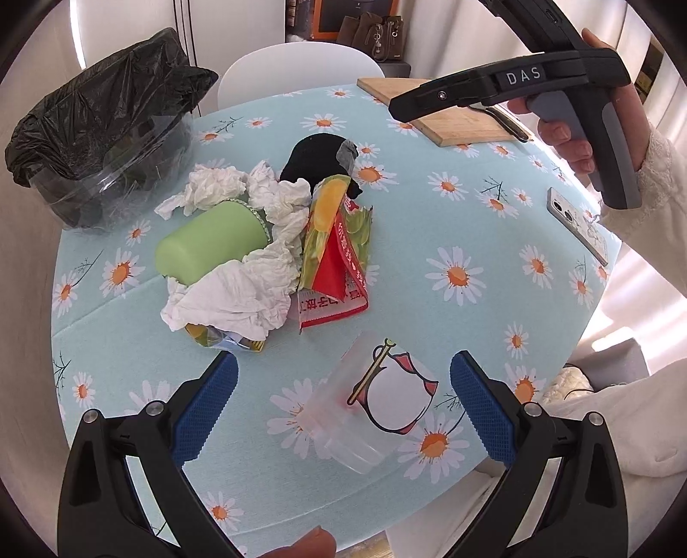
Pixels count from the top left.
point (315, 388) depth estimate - 0.185 m
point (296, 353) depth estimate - 0.196 m
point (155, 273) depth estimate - 0.213 m
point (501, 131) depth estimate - 0.400 m
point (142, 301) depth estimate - 0.198 m
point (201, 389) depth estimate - 0.079 m
